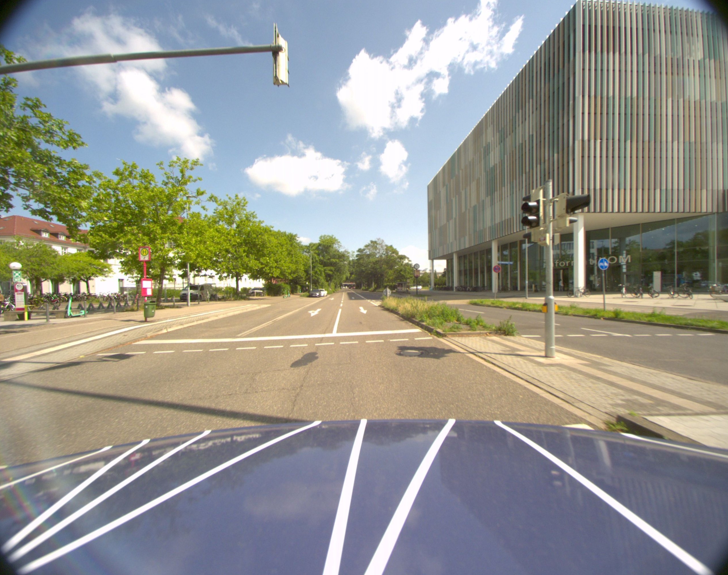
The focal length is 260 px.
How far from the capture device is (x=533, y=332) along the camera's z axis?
29.6 ft

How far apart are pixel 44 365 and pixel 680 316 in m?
23.5

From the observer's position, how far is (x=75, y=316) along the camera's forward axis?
13728 mm

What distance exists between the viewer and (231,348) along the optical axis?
25.5 feet

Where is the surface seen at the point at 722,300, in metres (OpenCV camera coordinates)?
(21.61, 0.80, 15.62)

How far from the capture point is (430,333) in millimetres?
8441

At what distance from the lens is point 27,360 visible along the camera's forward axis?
6.57 meters

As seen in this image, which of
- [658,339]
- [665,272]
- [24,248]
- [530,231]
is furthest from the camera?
[665,272]

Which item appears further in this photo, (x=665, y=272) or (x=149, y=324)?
(x=665, y=272)

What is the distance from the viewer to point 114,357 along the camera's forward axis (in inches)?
280

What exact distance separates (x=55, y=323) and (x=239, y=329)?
9.26 m

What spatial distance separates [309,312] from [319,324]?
268 inches

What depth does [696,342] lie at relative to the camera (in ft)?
25.5

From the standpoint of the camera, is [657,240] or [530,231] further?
[657,240]

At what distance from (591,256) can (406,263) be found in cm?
4900

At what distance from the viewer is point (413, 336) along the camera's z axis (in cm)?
846

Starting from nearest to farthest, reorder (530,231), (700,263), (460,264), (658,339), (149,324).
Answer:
1. (530,231)
2. (658,339)
3. (149,324)
4. (700,263)
5. (460,264)

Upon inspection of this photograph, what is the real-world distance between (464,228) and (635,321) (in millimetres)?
40607

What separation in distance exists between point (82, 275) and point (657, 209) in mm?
60266

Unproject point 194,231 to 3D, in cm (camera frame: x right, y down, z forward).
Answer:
(-1259, -414, 1937)

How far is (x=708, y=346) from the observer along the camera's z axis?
6988 millimetres

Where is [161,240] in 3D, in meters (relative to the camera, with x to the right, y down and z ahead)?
(-12.72, -2.97, 16.41)
